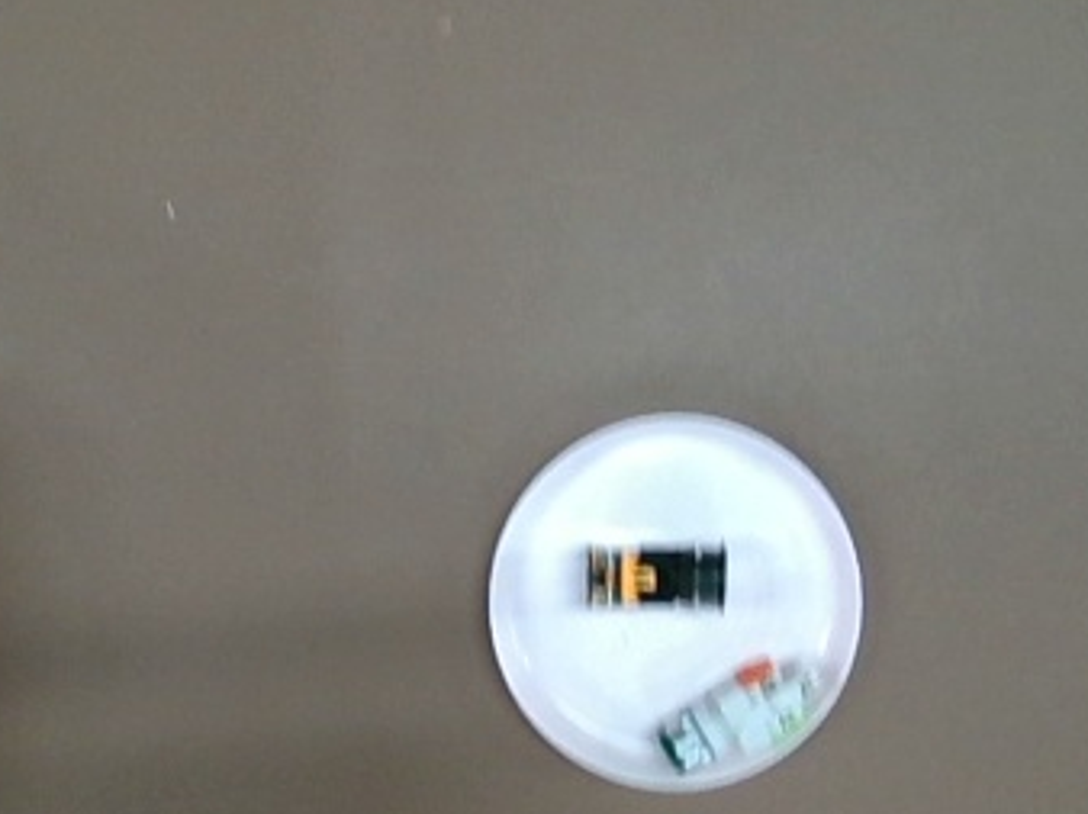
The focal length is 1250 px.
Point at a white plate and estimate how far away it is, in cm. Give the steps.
Position in the image: (593, 677)
Opposite edges: (675, 416), (675, 789)
Apparent span = 789 - 416 = 373 px
True span: about 18.6 cm
Distance = focal length * true span / apparent span = 1250 * 18.6 / 373 = 62.3 cm
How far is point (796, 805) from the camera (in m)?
0.640
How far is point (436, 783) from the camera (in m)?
0.644
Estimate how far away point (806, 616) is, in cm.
63.2
